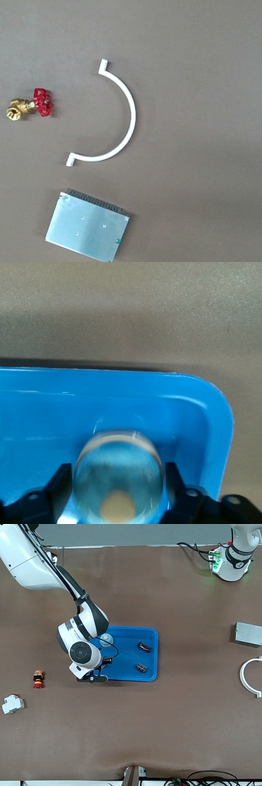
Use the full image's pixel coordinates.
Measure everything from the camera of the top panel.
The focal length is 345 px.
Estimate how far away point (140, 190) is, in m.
0.642
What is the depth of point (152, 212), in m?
0.647
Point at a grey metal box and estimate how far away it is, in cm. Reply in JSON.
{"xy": [87, 227], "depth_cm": 62.3}
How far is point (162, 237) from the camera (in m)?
0.654
